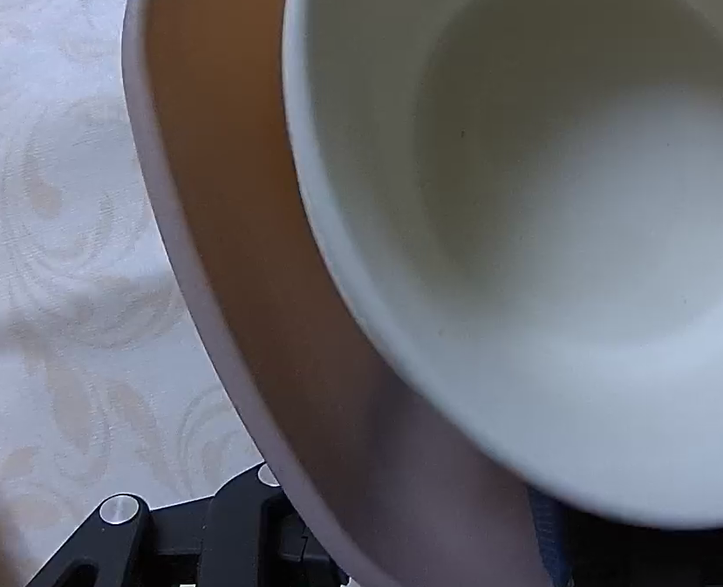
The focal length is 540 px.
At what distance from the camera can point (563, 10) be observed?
103mm

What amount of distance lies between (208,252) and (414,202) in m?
0.044

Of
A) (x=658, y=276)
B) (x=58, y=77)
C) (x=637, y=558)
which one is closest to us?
(x=637, y=558)

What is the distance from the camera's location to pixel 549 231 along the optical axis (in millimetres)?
105

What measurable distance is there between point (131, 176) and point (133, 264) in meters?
0.022

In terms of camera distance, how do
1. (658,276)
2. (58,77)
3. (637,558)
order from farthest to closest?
(58,77)
(658,276)
(637,558)

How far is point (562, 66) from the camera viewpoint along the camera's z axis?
0.105 meters

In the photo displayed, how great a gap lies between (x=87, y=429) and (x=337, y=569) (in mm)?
89

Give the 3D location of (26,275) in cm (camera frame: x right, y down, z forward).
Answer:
(-9.4, -0.3, 12.8)

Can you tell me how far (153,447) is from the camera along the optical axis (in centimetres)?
13.1

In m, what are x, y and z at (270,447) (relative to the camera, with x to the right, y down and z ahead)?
(-0.013, 0.021, 0.072)

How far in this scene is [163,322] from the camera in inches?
5.12

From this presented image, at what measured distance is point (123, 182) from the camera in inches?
5.06

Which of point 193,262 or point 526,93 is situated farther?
point 526,93

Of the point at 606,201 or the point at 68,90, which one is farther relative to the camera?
the point at 68,90

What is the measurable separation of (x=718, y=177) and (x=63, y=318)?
16.6cm

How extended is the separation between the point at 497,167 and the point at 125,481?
125 millimetres

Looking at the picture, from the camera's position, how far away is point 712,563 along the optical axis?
0.059 m

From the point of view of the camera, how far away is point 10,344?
0.128m

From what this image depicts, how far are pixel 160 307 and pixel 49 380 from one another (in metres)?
0.042

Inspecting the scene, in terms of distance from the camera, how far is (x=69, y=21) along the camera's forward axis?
0.415 ft

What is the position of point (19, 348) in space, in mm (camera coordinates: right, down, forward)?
(-97, 18, 129)

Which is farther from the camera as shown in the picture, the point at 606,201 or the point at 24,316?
the point at 24,316
